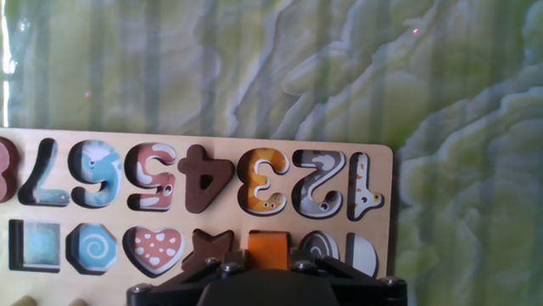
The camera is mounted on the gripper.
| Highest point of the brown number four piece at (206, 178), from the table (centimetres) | 1.6 |
